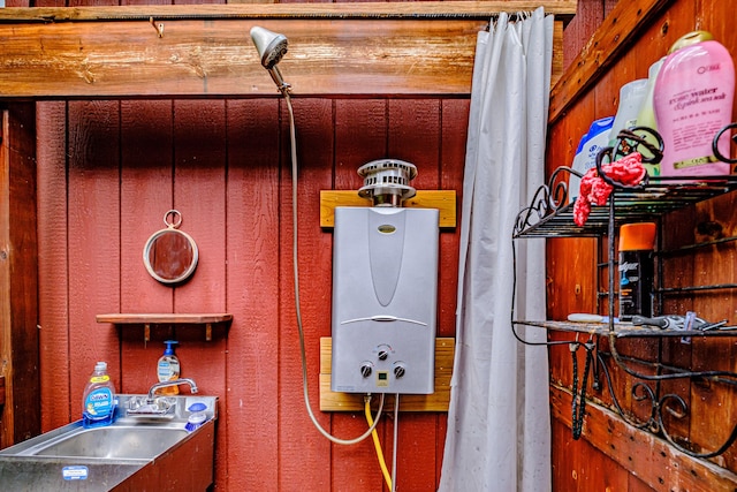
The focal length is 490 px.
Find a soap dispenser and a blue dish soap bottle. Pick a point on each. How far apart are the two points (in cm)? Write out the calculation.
Soap dispenser: pixel (168, 369), depth ≈ 172.1 cm
Blue dish soap bottle: pixel (98, 399), depth ≈ 166.9 cm
Gap in the image plane ≈ 23.4 cm
Depth gap = 172.1 - 166.9 = 5.2 cm
Straight-line distance = √(gap in the image plane² + depth gap²) = √(23.4² + 5.2²) = 24.0 cm
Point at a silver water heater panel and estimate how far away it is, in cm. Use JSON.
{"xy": [384, 300], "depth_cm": 155.4}
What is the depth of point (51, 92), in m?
1.57
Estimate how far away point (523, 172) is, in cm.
138.6
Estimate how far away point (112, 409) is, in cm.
169.3
